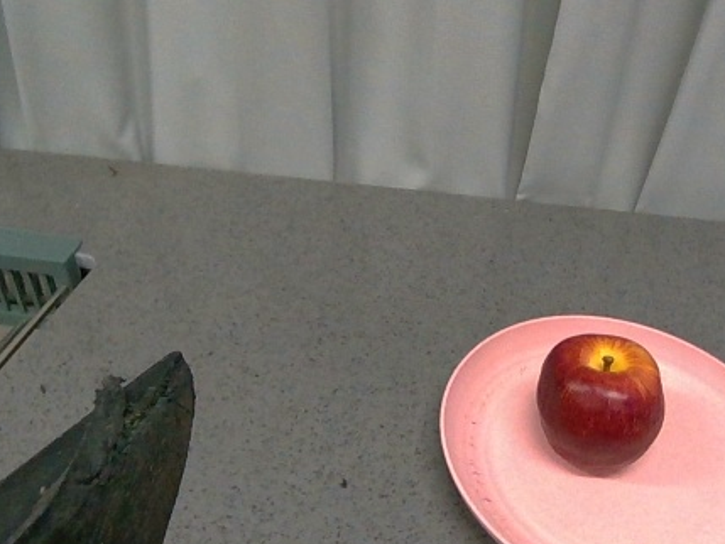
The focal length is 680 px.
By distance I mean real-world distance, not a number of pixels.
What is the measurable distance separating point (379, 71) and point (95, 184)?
1.096 feet

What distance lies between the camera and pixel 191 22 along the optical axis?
690 mm

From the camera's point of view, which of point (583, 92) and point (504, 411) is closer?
point (504, 411)

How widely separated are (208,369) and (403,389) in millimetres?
145

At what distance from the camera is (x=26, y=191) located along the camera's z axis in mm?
736

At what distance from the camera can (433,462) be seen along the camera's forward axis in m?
0.44

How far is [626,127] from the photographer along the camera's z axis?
677 mm

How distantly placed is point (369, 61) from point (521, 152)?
19.0 centimetres

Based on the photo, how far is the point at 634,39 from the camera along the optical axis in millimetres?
625

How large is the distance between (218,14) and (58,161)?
0.27 metres

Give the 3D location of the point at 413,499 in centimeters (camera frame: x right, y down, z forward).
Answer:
(3.1, 13.8, 41.3)

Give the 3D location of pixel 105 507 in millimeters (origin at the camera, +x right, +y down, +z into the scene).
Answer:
(-29, 26, 78)

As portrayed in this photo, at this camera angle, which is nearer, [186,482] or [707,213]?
[186,482]

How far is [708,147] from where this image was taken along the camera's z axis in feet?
2.17

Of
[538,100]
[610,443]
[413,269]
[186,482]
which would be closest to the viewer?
[610,443]

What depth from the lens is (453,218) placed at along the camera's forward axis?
2.294 feet

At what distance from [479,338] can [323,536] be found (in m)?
0.21

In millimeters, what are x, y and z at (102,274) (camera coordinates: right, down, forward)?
(-231, 2, 615)

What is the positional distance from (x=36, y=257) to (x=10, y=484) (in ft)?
1.96

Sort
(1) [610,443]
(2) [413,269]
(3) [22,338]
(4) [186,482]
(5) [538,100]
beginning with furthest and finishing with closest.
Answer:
1. (5) [538,100]
2. (2) [413,269]
3. (3) [22,338]
4. (4) [186,482]
5. (1) [610,443]

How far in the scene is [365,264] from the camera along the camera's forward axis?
62.8 cm

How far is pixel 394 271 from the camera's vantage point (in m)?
0.62

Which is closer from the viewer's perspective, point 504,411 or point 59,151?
point 504,411
